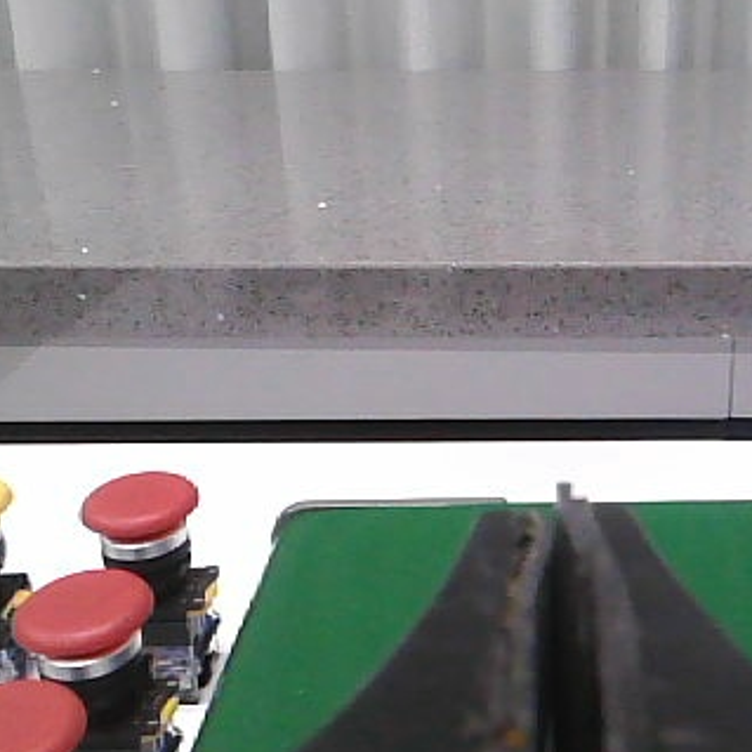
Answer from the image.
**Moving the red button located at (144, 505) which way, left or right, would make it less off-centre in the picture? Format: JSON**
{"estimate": "right"}

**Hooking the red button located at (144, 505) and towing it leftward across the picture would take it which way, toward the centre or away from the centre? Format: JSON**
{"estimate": "away from the centre"}

